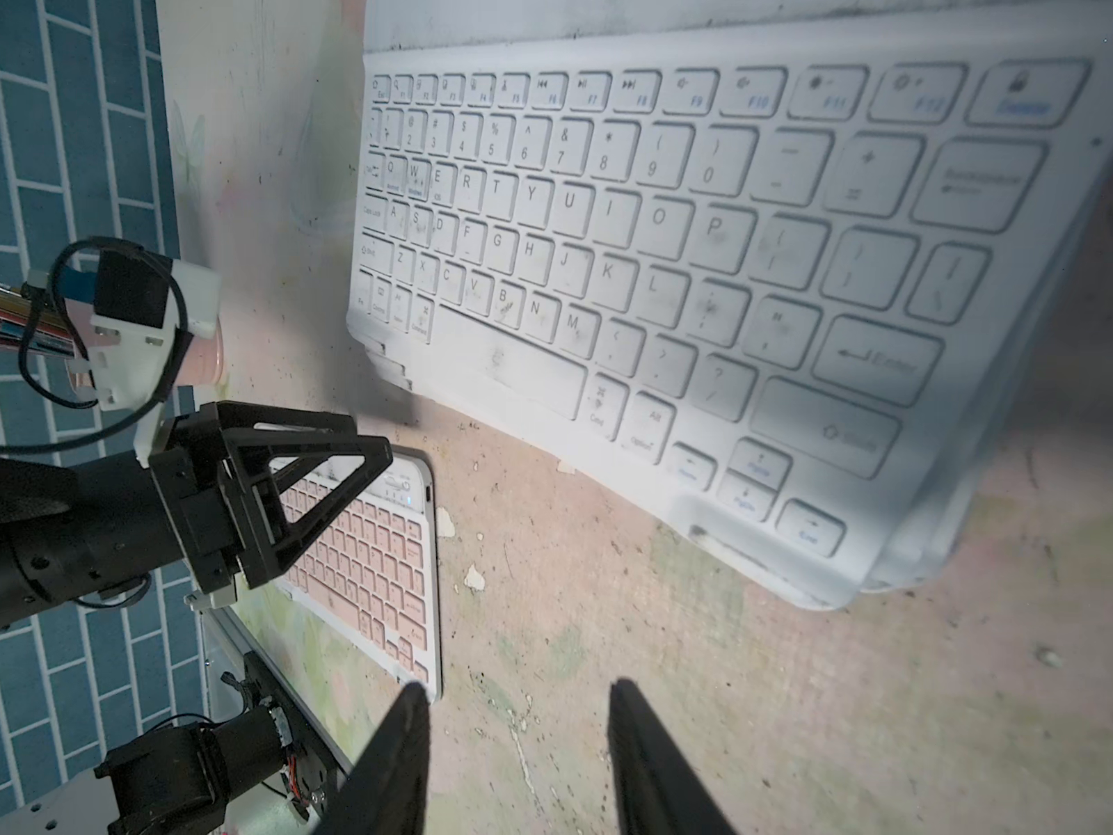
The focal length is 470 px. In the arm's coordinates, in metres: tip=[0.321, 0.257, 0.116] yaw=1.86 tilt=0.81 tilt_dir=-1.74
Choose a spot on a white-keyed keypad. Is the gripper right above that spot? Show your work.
White-keyed keypad: pixel (662, 252)
Spot straight below the gripper: (706, 553)
Error right in the picture ≈ -0.007 m
Error up in the picture ≈ 0.093 m
Picture right, in the arm's axes = (cos(yaw), sin(yaw)) = (cos(1.86), sin(1.86)) = (-0.285, 0.958)
Picture up, in the arm's axes = (-sin(yaw), cos(yaw)) = (-0.958, -0.285)
Move = error right * picture right + error up * picture up = -0.007 * (-0.285, 0.958) + 0.093 * (-0.958, -0.285) = (-0.087, -0.033) m
New position = tip + move = (0.321, 0.257) + (-0.087, -0.033) = (0.234, 0.224) m
Distance to move = sqrt((-0.087)^2 + (-0.033)^2) = 0.093 m
Lined up (within 0.02 m)? 0.093 >= 0.02, so no
